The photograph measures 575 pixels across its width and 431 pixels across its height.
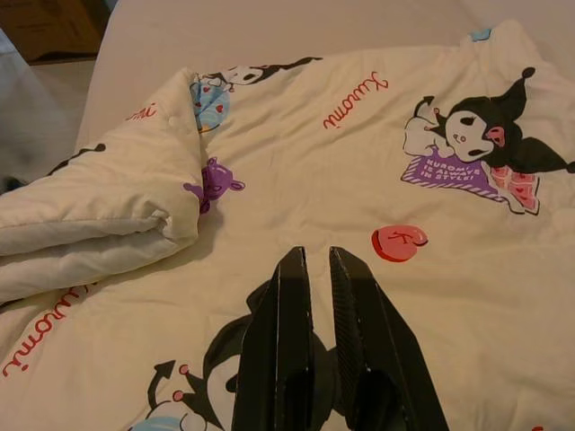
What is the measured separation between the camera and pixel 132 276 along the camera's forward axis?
0.47 metres

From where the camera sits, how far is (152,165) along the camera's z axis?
499mm

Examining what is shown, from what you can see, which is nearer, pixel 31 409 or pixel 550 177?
pixel 31 409

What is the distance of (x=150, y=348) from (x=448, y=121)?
0.54 m

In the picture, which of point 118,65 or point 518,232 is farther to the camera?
point 118,65

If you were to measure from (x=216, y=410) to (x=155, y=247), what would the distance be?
0.658ft

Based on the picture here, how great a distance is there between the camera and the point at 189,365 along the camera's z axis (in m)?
0.39

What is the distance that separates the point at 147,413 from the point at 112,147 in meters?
0.36

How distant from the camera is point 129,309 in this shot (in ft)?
1.44

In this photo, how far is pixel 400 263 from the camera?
455 mm

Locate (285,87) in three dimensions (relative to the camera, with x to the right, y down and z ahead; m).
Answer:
(-0.004, -0.223, 0.656)

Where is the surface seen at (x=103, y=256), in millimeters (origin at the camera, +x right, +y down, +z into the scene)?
(-222, 54, 441)

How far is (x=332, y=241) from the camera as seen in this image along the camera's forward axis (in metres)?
0.49

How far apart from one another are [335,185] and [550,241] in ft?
0.92

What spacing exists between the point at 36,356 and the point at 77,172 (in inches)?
8.93

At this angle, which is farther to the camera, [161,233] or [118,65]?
[118,65]

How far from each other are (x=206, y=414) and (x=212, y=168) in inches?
13.81

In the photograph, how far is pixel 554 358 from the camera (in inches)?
14.36

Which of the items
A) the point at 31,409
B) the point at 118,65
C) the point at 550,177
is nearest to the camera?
the point at 31,409

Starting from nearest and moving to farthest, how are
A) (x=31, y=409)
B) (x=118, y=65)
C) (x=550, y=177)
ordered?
(x=31, y=409) < (x=550, y=177) < (x=118, y=65)

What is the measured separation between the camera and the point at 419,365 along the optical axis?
71mm

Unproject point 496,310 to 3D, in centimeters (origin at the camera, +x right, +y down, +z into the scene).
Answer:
(23.2, 10.9, 40.3)

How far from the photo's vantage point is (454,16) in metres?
0.82
